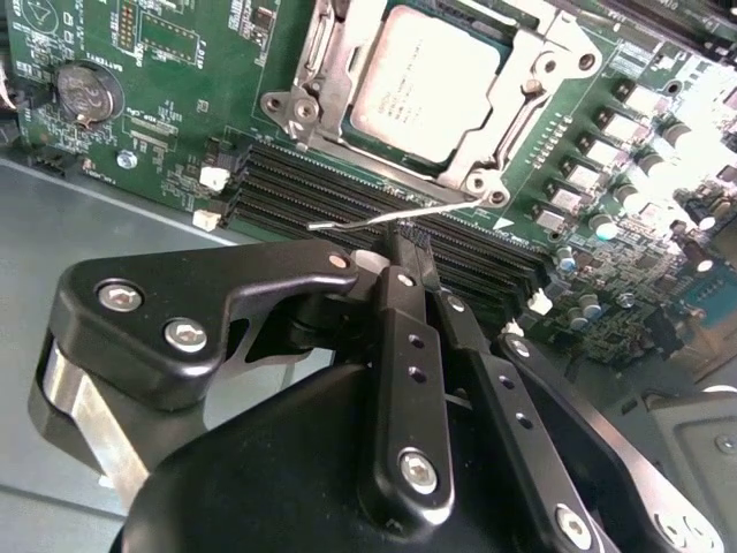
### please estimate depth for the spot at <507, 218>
19.0 centimetres.

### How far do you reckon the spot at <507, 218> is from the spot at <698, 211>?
7.1 centimetres.

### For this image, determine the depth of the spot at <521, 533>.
6.6 centimetres.

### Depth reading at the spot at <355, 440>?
7.4 centimetres.

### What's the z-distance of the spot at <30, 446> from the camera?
11.9 centimetres.

